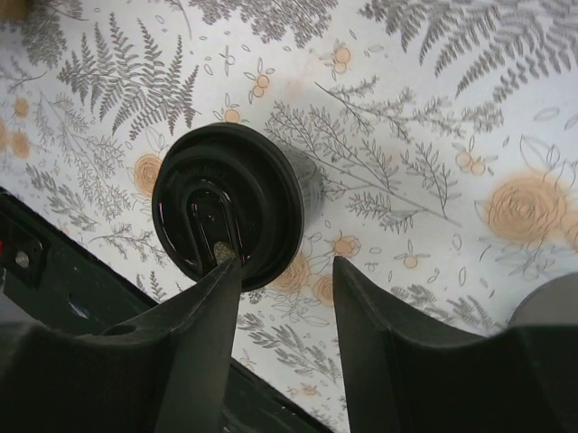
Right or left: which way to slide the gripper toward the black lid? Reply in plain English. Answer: The side of the gripper that the black lid is on is the left.
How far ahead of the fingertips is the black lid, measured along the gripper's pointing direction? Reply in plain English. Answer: Along the tool axis, the black lid sits beyond the tool tip by 3.8 cm.
